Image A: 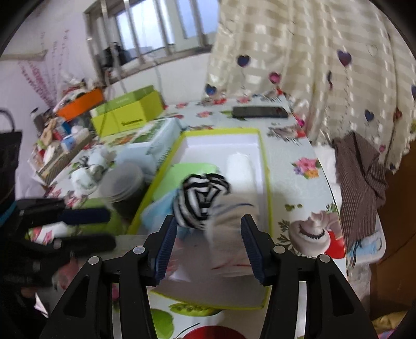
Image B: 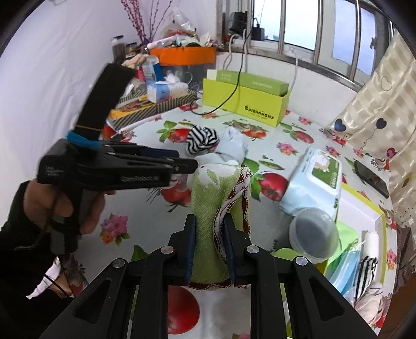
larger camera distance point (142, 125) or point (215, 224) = Point (142, 125)
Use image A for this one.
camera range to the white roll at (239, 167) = 21.6 cm
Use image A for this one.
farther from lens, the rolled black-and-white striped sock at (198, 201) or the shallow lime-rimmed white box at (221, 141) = The shallow lime-rimmed white box
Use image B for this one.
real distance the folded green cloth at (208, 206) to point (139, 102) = 60.8 cm
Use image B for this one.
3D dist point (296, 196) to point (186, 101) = 48.7 cm
